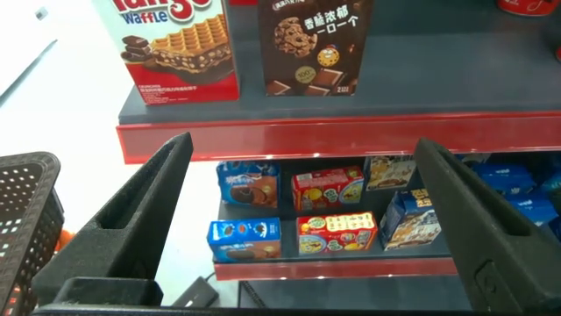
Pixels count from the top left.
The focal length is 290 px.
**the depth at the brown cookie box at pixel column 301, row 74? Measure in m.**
0.24

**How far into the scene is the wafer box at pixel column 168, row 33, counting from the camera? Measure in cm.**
21

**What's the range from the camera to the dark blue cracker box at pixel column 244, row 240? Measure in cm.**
48

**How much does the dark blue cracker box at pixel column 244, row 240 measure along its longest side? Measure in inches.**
5

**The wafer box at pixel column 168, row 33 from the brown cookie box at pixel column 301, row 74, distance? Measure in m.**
0.11

